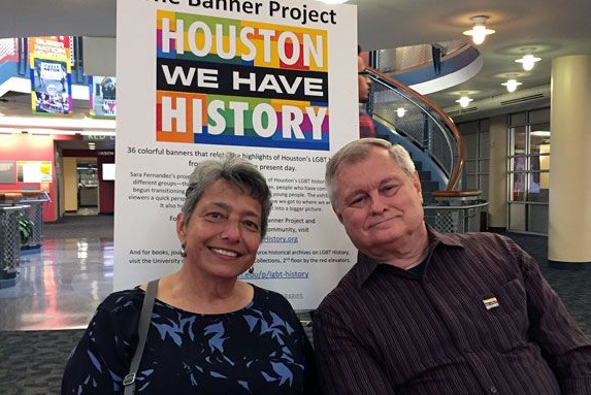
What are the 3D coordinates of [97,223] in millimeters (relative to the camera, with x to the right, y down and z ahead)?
(-6830, 896, 20068)

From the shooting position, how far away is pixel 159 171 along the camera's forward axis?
1986 mm

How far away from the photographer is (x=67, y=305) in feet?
20.9

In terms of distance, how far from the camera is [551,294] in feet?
5.72

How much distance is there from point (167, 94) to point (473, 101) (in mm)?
12717

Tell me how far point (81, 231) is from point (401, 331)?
15.9 meters

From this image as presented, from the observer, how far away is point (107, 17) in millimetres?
7146

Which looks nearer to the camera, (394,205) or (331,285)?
(394,205)

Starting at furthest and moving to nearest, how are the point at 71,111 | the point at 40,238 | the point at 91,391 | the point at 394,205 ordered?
the point at 71,111 → the point at 40,238 → the point at 394,205 → the point at 91,391

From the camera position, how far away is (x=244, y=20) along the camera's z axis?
212 cm

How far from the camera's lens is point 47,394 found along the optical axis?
12.1 feet

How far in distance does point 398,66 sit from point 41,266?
899 centimetres

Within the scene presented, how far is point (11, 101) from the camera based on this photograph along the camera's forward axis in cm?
1674

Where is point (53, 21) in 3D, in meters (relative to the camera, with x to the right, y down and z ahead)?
(-3.00, -2.18, 7.30)

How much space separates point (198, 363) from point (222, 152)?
0.87 metres

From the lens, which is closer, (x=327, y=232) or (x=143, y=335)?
(x=143, y=335)

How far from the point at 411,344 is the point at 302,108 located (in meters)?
0.99

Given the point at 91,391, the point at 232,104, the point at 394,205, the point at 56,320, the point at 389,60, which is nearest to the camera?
the point at 91,391

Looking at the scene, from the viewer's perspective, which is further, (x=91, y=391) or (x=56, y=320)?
(x=56, y=320)

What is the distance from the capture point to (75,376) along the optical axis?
4.42ft

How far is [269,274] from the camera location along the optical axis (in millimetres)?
2122

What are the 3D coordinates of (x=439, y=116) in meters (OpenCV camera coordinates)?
(2.57, -1.45, 10.19)

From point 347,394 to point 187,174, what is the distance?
0.94 m
